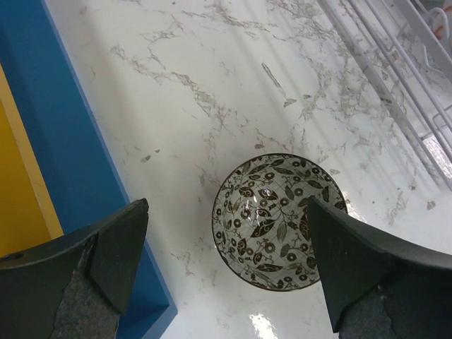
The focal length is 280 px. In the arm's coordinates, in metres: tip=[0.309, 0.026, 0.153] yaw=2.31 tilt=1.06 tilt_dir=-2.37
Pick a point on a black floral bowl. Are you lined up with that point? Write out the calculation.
Black floral bowl: pixel (259, 222)
Spot straight below the gripper: (238, 212)
Offset right in the picture ≈ 0.021 m
Offset up in the picture ≈ -0.010 m
Picture right, in the arm's axes = (cos(yaw), sin(yaw)) = (cos(2.31), sin(2.31)) = (-0.674, 0.739)
Picture up, in the arm's axes = (-sin(yaw), cos(yaw)) = (-0.739, -0.674)
Move = offset right × picture right + offset up × picture up = 0.021 × (-0.674, 0.739) + (-0.010) × (-0.739, -0.674) = (-0.007, 0.022) m
New position = tip + move = (0.309, 0.026) + (-0.007, 0.022) = (0.302, 0.048) m
Distance to move = √((-0.007)² + 0.022²) = 0.023 m
Lined up (within 0.02 m)? 0.023 ≥ 0.02, so no
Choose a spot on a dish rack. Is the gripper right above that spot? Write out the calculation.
Dish rack: pixel (393, 44)
Spot straight below the gripper: (238, 212)
Offset right in the picture ≈ 0.182 m
Offset up in the picture ≈ 0.192 m
Picture right, in the arm's axes = (cos(yaw), sin(yaw)) = (cos(2.31), sin(2.31)) = (-0.674, 0.739)
Picture up, in the arm's axes = (-sin(yaw), cos(yaw)) = (-0.739, -0.674)
Move = offset right × picture right + offset up × picture up = 0.182 × (-0.674, 0.739) + 0.192 × (-0.739, -0.674) = (-0.265, 0.005) m
New position = tip + move = (0.309, 0.026) + (-0.265, 0.005) = (0.044, 0.031) m
Distance to move = √((-0.265)² + 0.005²) = 0.265 m
Lined up (within 0.02 m)? 0.265 ≥ 0.02, so no
